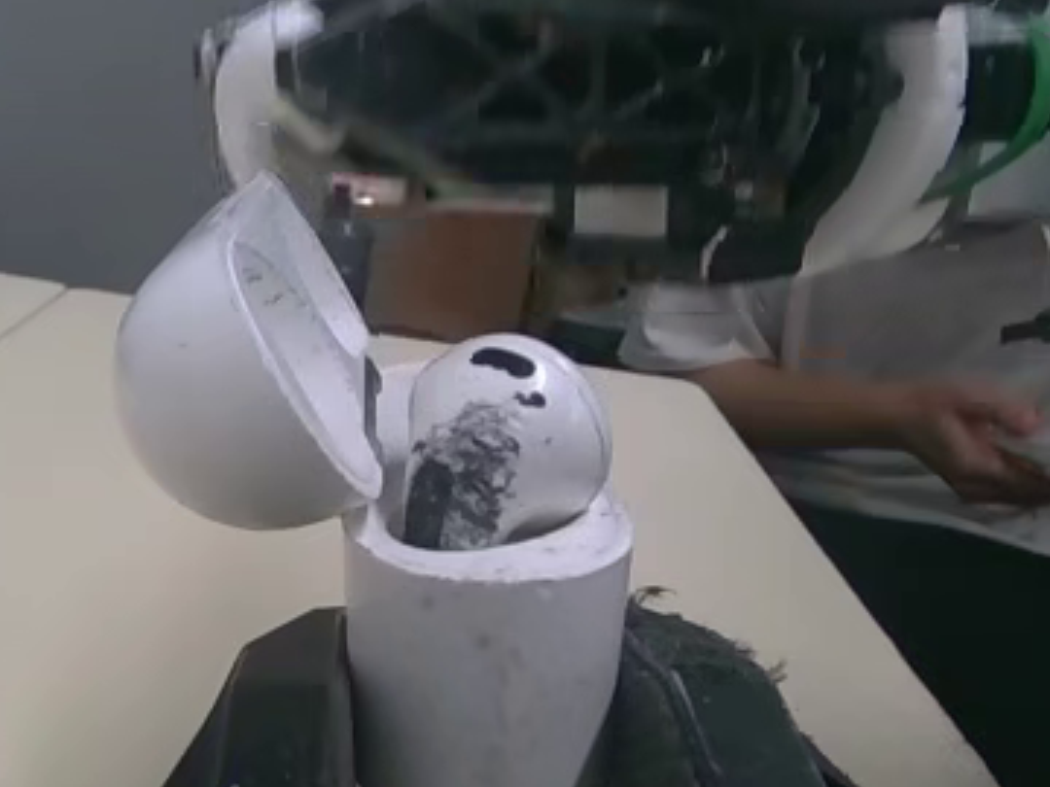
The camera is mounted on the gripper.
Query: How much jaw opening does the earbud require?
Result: 0.5 inches
